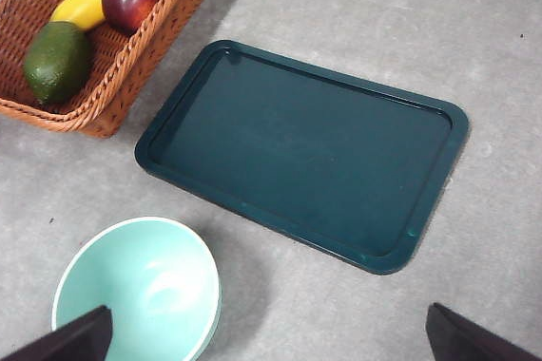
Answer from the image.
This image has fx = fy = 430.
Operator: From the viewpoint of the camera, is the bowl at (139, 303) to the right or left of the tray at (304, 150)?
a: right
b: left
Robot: b
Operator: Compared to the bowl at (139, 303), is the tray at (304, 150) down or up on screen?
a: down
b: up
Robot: b
